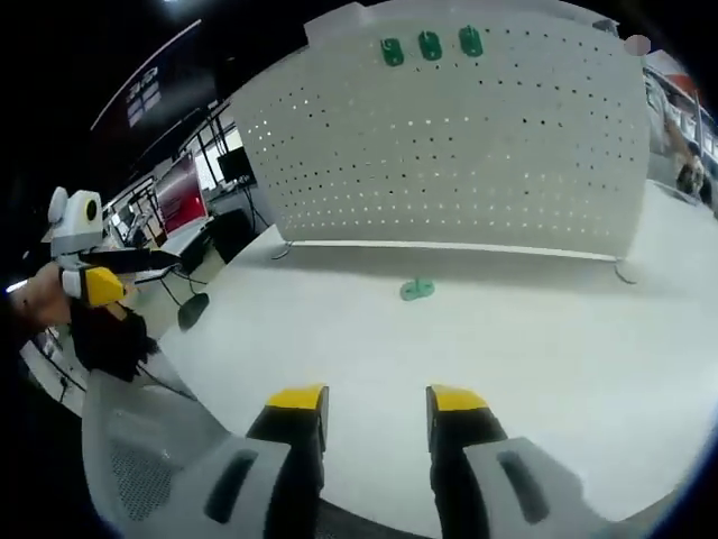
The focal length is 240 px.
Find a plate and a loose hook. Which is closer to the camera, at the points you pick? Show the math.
Plate: at (449, 146), depth ~ 27.2 cm
Loose hook: at (417, 290), depth ~ 31.4 cm
Comparison: 27.2 < 31.4
Answer: plate
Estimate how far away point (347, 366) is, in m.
0.25
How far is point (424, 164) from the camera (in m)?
0.30
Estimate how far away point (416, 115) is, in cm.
25.9
